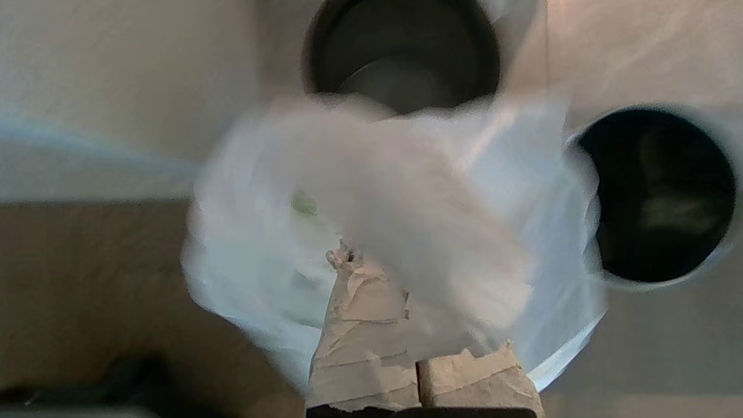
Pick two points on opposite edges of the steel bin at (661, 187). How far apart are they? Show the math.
Actual size ≈ 19.5 cm
Endpoints: (645, 106), (680, 279)
Apparent size = sqrt((680 - 645)^2 + (279 - 106)^2) = 177 px
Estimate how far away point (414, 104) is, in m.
0.51
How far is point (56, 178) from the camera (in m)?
0.77
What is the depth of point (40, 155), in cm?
77.1
